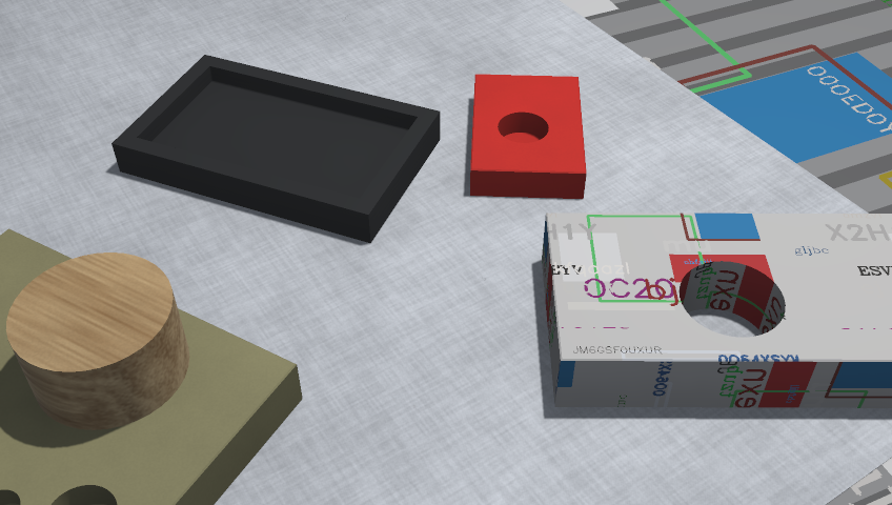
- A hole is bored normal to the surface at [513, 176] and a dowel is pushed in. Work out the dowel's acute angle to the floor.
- about 2°
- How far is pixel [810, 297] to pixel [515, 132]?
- about 155 mm
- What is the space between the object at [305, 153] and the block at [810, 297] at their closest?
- about 66 mm
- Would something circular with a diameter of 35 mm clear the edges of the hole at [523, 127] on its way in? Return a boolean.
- false
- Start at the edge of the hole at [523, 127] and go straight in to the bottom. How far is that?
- about 11 mm
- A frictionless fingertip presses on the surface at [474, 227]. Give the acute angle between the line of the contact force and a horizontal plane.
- about 90°
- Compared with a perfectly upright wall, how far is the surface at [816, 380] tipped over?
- about 0°
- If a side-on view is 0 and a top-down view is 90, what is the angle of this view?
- about 44°
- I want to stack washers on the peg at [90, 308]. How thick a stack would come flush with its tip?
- about 29 mm
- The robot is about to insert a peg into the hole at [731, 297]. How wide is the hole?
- about 36 mm
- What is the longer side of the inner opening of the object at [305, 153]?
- about 105 mm
